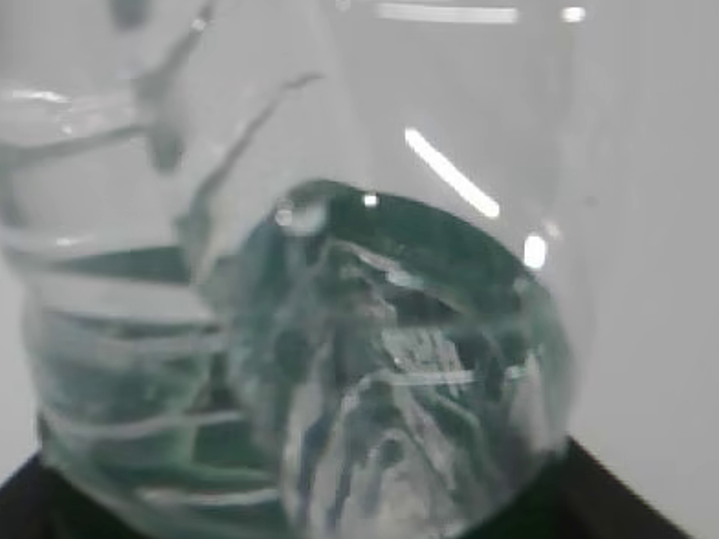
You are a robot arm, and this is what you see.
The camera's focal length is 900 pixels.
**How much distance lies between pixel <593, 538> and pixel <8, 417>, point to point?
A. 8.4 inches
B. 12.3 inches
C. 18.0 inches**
B.

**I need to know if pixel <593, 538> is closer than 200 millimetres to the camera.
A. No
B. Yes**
B.

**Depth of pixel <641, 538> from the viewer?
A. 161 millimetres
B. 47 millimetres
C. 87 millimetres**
C.

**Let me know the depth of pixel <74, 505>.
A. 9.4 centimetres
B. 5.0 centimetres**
A.

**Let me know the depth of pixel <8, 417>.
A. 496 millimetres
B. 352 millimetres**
B.

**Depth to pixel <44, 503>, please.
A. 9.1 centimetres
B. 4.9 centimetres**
A.

